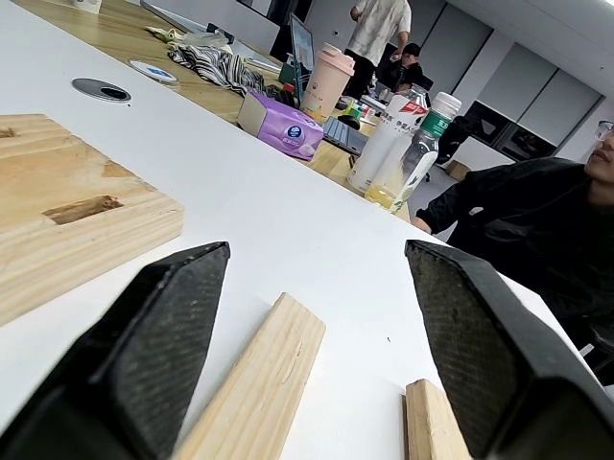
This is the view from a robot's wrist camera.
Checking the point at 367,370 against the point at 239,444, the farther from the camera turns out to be the point at 367,370.
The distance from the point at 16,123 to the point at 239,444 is 0.255 m.
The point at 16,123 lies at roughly 0.200 m from the camera.
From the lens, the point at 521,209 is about 0.845 m away.
